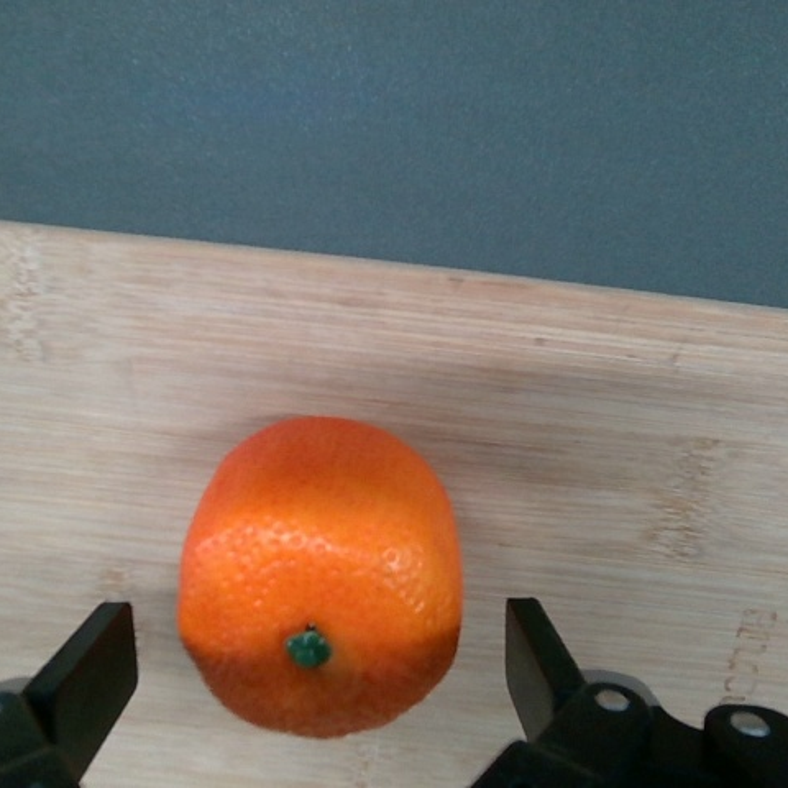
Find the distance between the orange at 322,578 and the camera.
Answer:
roughly 124 mm
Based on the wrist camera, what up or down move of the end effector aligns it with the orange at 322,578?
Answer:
up: 31 mm
